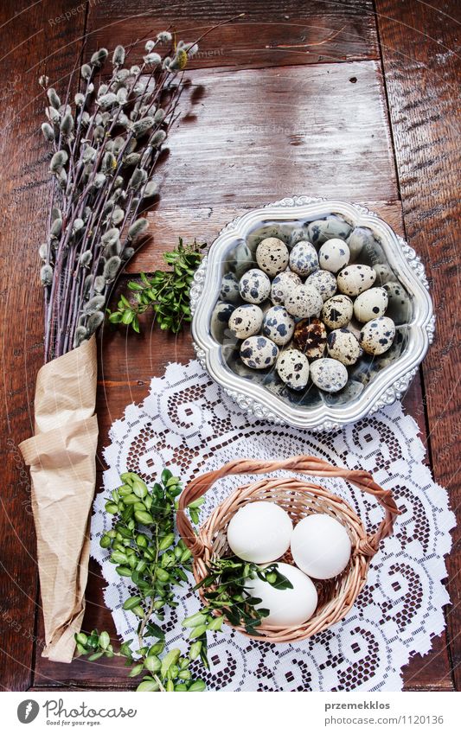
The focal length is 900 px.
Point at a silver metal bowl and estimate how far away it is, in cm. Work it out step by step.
Location: (367, 371)
Opposite edges: (190, 291), (431, 341)
Size in the image = sqrt((431 - 190)**2 + (341 - 291)**2) = 246 px
Physical size ~ 20.0 cm
Depth = focal length * physical size / size in the image = 900 * 20.0 / 246 = 73.2 cm
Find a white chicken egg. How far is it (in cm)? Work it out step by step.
Location: (285, 598)
Opposite edges: (246, 589), (316, 602)
Size in the image = sqrt((316 - 246)**2 + (602 - 589)**2) = 71 px
Physical size ~ 5.3 cm
Depth = focal length * physical size / size in the image = 900 * 5.3 / 71 = 67.2 cm
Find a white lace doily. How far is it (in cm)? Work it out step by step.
Location: (395, 569)
Opposite edges: (128, 405), (432, 636)
Size in the image = sqrt((432 - 128)**2 + (636 - 405)**2) = 382 px
Physical size ~ 31.3 cm
Depth = focal length * physical size / size in the image = 900 * 31.3 / 382 = 73.7 cm
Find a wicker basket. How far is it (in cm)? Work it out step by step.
Location: (297, 510)
Opposite edges: (184, 489), (369, 558)
Size in the image = sqrt((369 - 184)**2 + (558 - 489)**2) = 197 px
Physical size ~ 14.9 cm
Depth = focal length * physical size / size in the image = 900 * 14.9 / 197 = 68.1 cm
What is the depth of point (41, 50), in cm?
84.5
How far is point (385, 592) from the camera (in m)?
0.73
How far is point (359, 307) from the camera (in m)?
0.74
